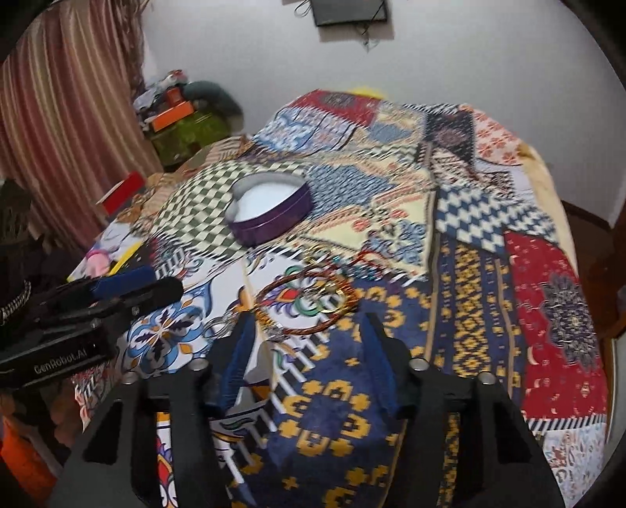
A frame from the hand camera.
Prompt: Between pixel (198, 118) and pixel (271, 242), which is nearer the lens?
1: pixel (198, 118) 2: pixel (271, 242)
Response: 2: pixel (271, 242)

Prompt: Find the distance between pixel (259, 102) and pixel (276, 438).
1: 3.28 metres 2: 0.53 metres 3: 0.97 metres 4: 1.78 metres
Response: 4: 1.78 metres

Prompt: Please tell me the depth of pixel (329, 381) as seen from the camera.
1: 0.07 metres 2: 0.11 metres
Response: 2: 0.11 metres

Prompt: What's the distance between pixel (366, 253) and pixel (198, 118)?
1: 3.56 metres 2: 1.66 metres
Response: 2: 1.66 metres

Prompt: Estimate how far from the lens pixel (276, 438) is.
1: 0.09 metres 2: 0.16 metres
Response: 1: 0.09 metres

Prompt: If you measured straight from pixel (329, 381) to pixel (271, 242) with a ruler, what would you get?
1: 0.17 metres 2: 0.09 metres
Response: 1: 0.17 metres

